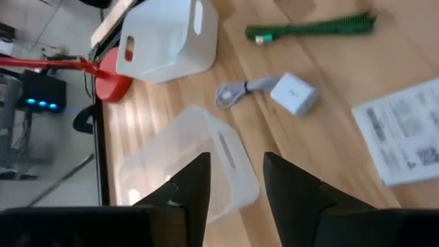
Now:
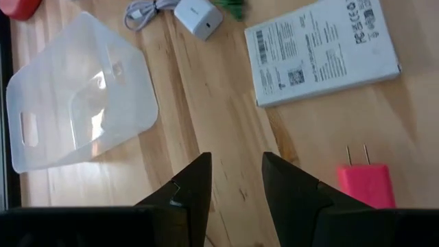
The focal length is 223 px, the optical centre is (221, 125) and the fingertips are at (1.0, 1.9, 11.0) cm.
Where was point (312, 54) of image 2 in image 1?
out of view
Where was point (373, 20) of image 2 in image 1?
out of view
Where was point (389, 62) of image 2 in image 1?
out of view
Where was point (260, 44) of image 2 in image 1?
[373, 122]
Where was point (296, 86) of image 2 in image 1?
[431, 165]
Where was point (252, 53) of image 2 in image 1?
[366, 131]
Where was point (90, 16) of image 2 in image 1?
[201, 109]
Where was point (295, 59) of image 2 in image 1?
[422, 136]
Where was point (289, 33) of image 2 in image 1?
[408, 110]
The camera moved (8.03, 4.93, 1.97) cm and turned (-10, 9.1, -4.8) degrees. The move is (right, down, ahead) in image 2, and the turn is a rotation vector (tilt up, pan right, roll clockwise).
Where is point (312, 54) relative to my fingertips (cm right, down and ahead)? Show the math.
Match in image 1: out of view, so can't triangulate
Depth by eye ~ 20.0 cm
Right of the camera = (x - centre x) * depth / focal length = (312 - 221) * 20.0 / 223 = 8.2 cm
Down from the camera = (y - centre y) * depth / focal length = (54 - 125) * 20.0 / 223 = -6.4 cm
From the fingertips = (right, down, depth) - fingertips = (8.2, -6.4, 20.0) - (1.0, 1.9, 11.0) = (7.2, -8.3, 9.0) cm
If I closed now, would that point be between the fingertips? no
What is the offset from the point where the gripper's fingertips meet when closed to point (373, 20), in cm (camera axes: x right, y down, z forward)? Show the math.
Match in image 1: out of view, so can't triangulate
Depth by eye ~ 18.1 cm
Right of the camera ~ 12.6 cm
Down from the camera ~ -8.7 cm
From the fingertips = (right, down, depth) - fingertips = (12.6, -8.7, 18.1) - (1.0, 1.9, 11.0) = (11.6, -10.6, 7.1) cm
If I closed now, would that point be between the fingertips? no
